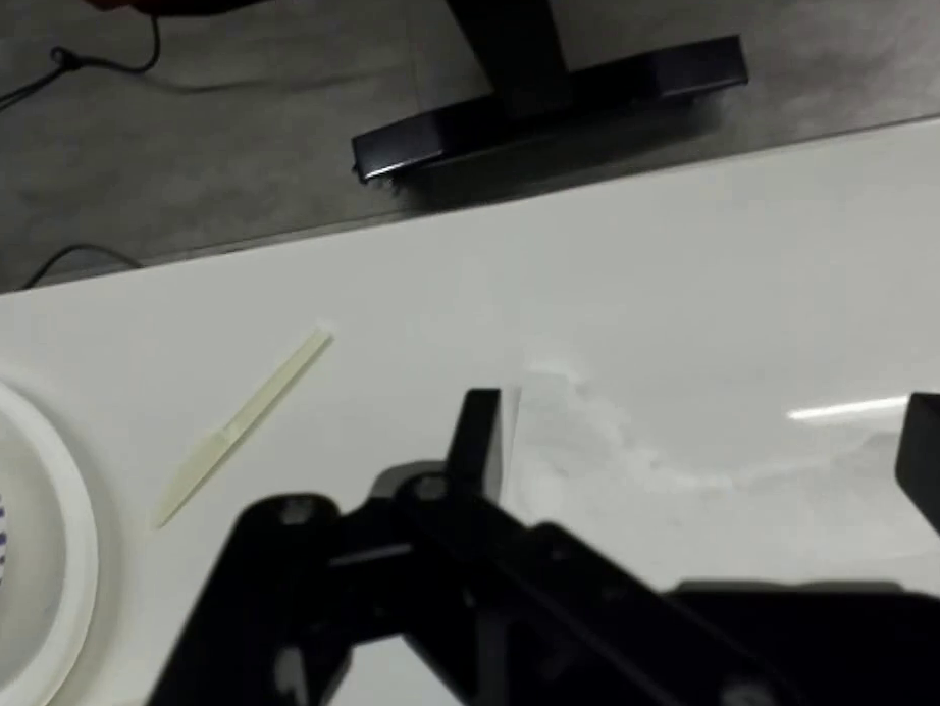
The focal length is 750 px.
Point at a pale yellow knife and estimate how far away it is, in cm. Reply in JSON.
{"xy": [242, 429], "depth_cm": 42.3}
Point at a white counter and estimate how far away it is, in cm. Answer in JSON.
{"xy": [665, 279], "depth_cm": 40.0}
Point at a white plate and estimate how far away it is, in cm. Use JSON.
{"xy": [68, 523], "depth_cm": 41.5}
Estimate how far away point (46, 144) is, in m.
1.37
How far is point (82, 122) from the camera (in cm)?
136.7
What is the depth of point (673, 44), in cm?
122.7
